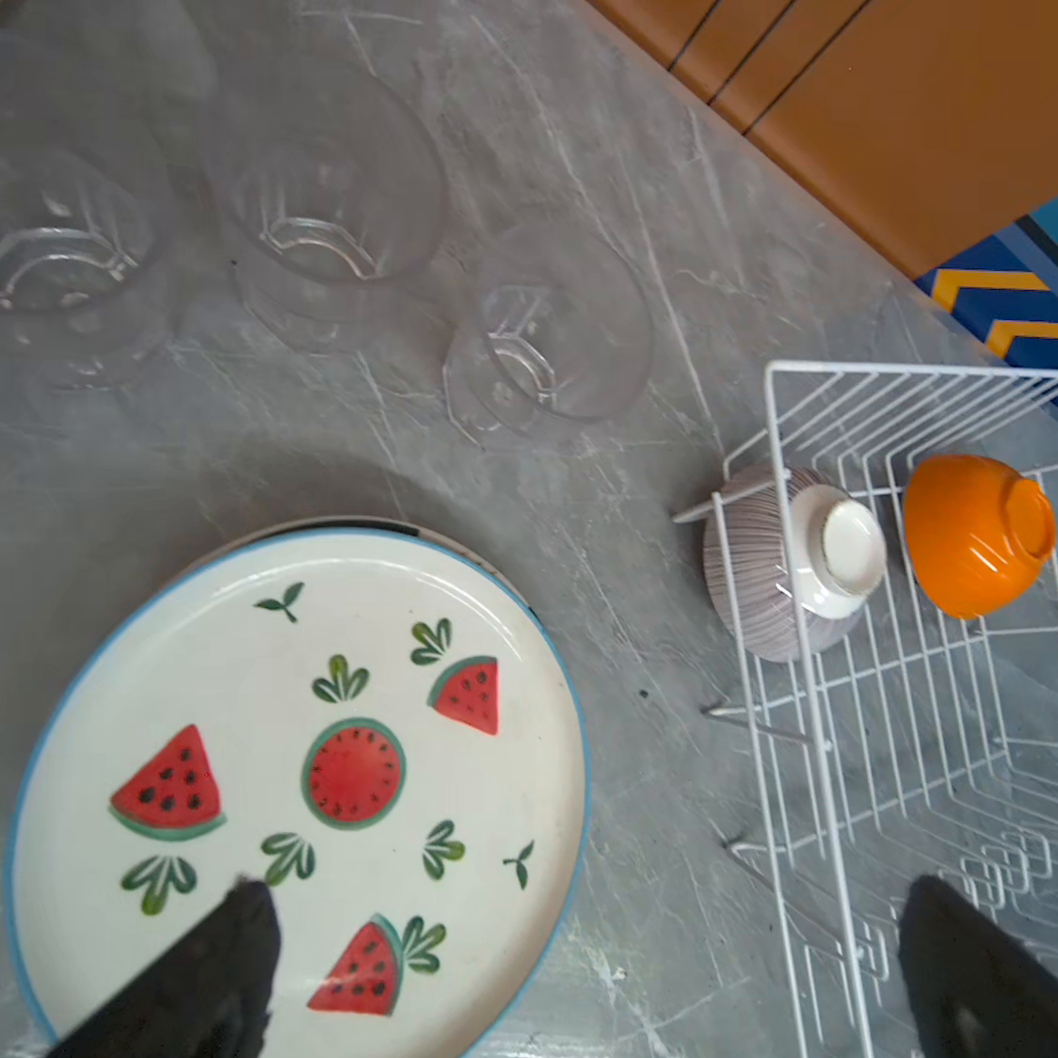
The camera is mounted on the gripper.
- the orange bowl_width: 10.3 centimetres
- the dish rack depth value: 49.8 centimetres
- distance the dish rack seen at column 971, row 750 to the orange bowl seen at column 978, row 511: 19.2 centimetres
